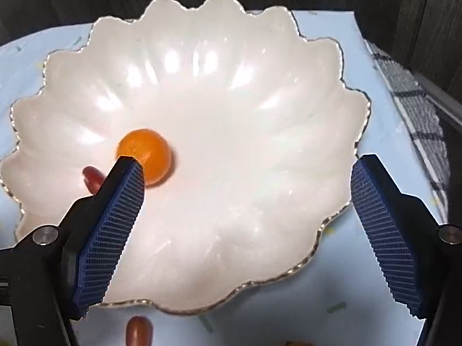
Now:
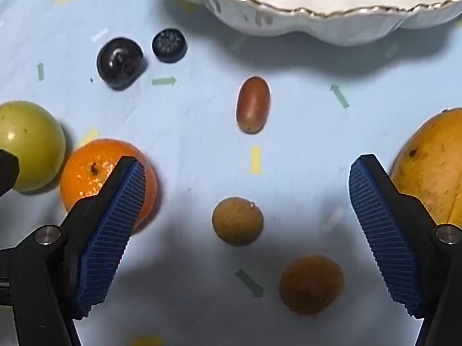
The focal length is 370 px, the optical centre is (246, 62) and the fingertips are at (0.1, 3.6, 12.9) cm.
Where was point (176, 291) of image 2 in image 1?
out of view
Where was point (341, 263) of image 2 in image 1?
out of view
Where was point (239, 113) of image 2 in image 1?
[127, 342]
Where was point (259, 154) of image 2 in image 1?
out of view
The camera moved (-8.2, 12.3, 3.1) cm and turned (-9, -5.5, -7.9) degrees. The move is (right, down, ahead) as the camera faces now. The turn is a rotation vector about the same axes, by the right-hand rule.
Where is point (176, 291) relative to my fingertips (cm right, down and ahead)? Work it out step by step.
Match in image 1: out of view, so can't triangulate
Estimated depth ≈ 14.4 cm
Right of the camera ≈ -3.2 cm
Down from the camera ≈ 10.5 cm
From the fingertips = (right, down, depth) - fingertips = (-3.2, 10.5, 14.4) - (0.1, 3.6, 12.9) = (-3.3, 6.9, 1.5) cm
Between the fingers? no
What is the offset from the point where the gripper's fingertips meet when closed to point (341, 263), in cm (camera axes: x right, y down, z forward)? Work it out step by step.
Match in image 1: out of view, so can't triangulate
Estimated depth ≈ 14.9 cm
Right of the camera ≈ 4.4 cm
Down from the camera ≈ 9.3 cm
From the fingertips = (right, down, depth) - fingertips = (4.4, 9.3, 14.9) - (0.1, 3.6, 12.9) = (4.3, 5.7, 2.0) cm
Between the fingers? no
